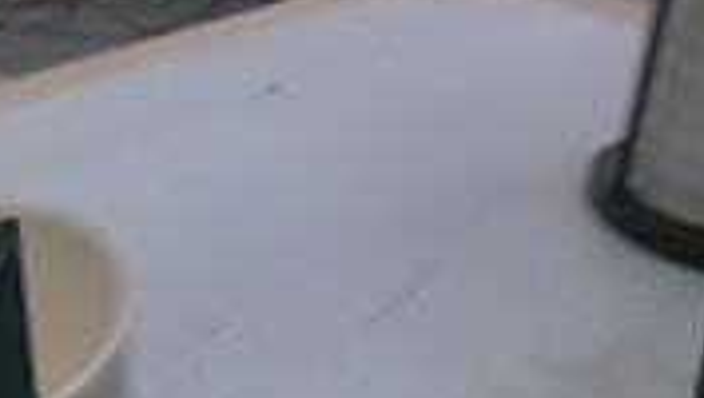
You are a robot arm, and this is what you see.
(1) i need the depth for point column 698, row 53
Solution: 33.5 centimeters
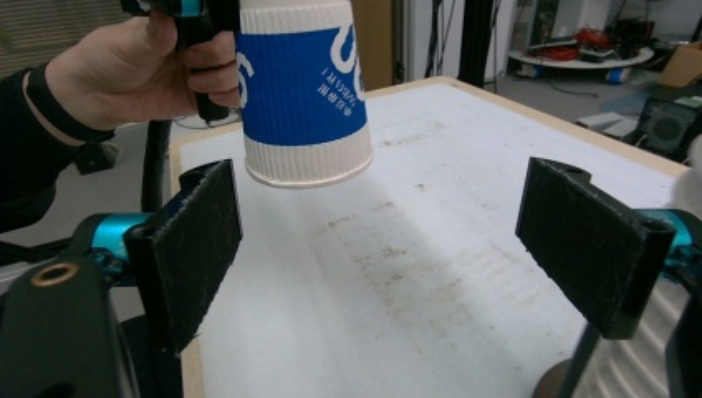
(2) i need the depth for point column 505, row 244
Solution: 33.0 centimeters
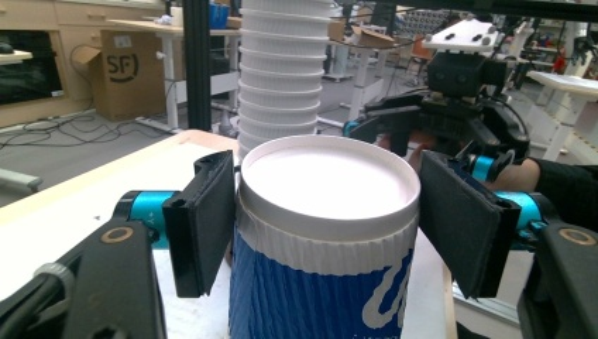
(3) i need the depth for the single paper cup seen at column 325, row 239
Solution: 8.0 centimeters
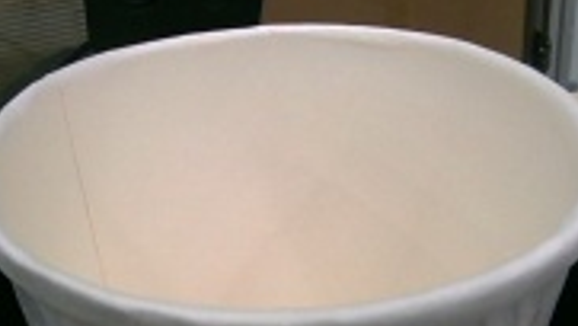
(4) i need the depth for point column 183, row 52
Solution: 12.2 centimeters
